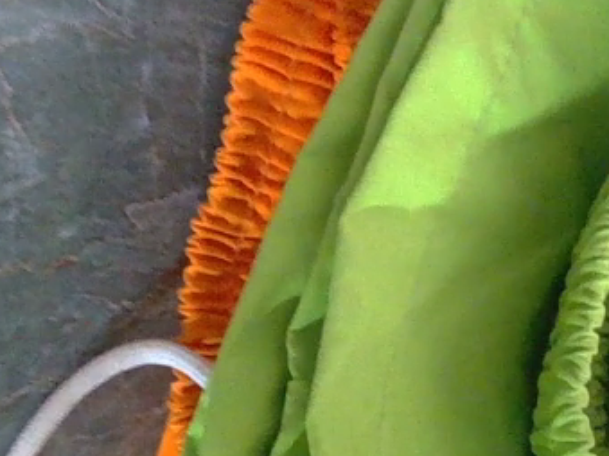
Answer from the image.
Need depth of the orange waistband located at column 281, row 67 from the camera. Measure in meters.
About 0.157m.
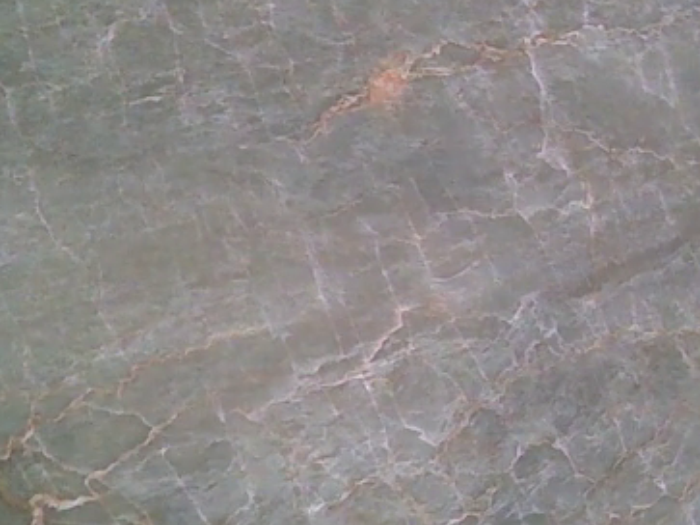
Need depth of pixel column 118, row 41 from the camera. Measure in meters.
About 0.212m.
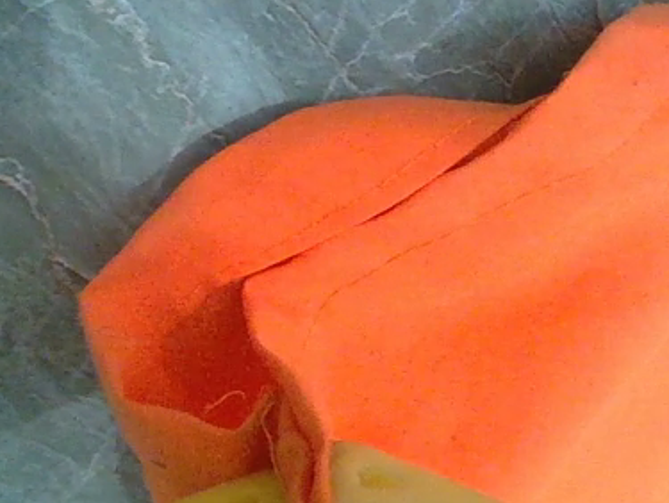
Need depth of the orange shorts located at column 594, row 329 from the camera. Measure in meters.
About 0.141m.
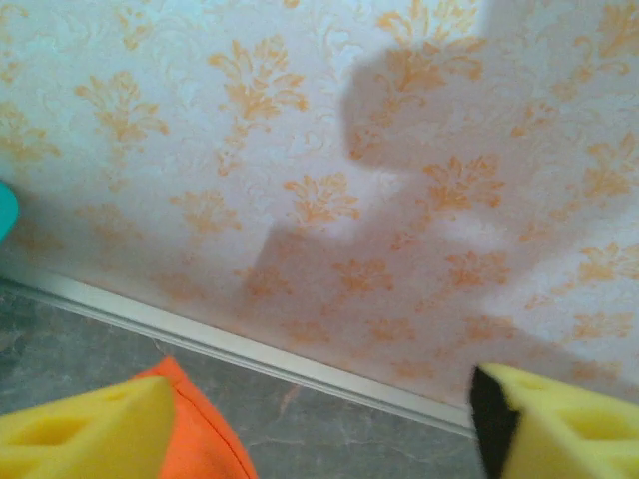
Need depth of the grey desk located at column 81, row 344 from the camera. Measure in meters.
About 0.363m.
